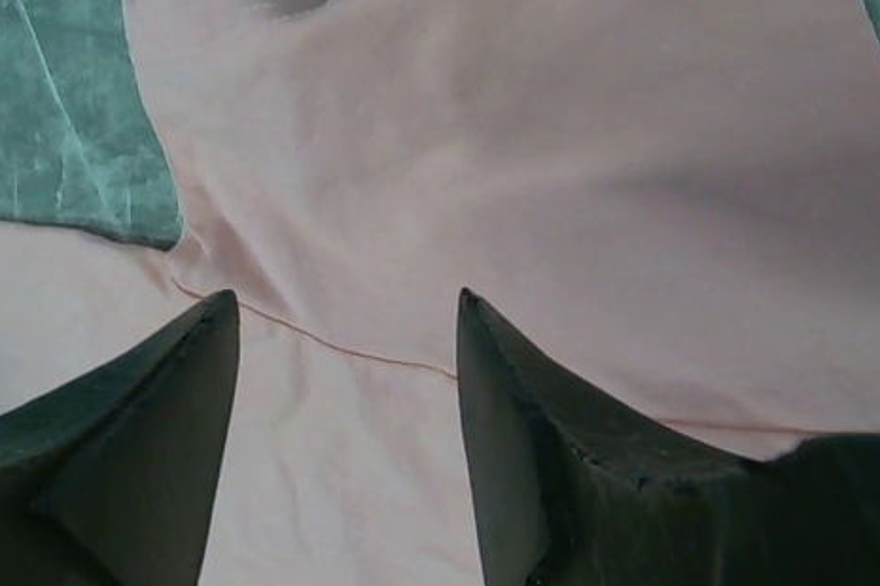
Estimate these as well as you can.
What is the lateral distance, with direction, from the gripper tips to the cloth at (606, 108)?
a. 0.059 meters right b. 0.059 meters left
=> a.
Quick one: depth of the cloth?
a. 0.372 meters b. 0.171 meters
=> b.
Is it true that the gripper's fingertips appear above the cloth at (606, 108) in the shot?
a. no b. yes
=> a.
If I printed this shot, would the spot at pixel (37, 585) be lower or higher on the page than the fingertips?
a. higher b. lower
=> b.
